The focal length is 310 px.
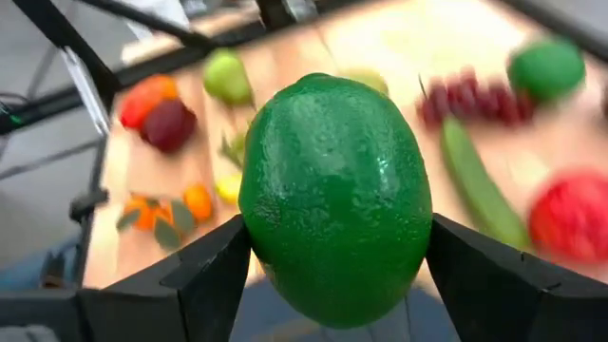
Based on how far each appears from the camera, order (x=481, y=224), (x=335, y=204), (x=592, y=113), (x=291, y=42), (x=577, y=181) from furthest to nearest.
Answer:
(x=291, y=42) > (x=592, y=113) > (x=481, y=224) > (x=577, y=181) > (x=335, y=204)

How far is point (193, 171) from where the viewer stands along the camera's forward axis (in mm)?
447

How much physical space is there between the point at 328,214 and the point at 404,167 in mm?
25

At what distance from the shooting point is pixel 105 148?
523 mm

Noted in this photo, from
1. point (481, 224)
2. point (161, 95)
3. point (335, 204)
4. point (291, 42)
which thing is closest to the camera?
point (335, 204)

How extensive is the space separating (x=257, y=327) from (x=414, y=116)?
321 millimetres

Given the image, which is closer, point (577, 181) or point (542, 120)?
point (577, 181)

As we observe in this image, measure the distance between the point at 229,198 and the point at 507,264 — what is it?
342 millimetres

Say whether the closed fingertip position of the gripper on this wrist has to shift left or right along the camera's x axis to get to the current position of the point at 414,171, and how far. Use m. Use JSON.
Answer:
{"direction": "right", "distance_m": 0.020}

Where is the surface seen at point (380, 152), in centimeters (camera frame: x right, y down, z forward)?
(2.0, -0.5, 8.1)

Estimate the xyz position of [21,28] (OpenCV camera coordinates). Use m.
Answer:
(-3.152, -1.594, 3.380)

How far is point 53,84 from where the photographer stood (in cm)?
251.6

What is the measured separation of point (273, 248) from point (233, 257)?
1.1 centimetres

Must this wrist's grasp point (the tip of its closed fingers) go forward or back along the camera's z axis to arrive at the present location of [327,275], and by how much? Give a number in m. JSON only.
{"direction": "back", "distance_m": 0.026}

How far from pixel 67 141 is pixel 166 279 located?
2.552 m

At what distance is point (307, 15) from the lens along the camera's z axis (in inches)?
23.73

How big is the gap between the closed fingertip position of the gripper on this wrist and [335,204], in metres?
0.032

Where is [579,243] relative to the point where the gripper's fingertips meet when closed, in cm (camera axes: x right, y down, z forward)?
(20.2, 3.7, 12.6)

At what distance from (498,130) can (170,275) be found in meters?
0.413

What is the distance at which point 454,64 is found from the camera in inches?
18.03

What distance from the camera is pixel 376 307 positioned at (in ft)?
0.294

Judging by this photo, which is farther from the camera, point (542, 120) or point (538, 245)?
point (542, 120)

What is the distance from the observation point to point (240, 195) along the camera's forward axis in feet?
0.316

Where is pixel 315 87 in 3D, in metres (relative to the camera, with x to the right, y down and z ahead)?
(0.003, -0.025, 0.090)

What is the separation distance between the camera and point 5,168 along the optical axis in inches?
79.40

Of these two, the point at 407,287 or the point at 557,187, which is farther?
the point at 557,187

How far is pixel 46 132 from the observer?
2.175m
